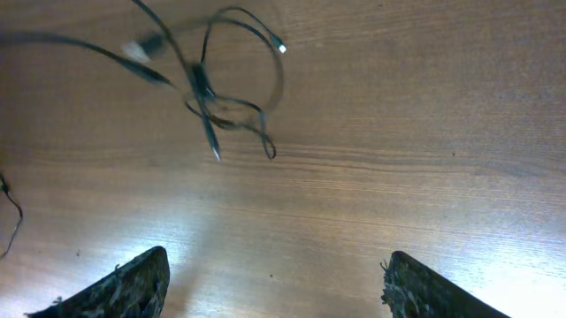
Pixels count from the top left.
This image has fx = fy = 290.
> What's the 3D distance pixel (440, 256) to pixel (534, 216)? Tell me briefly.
11.0 cm or so.
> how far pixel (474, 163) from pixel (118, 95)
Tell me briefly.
Looks like 56.7 cm.
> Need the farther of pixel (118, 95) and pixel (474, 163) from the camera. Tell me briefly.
I'd go with pixel (118, 95).
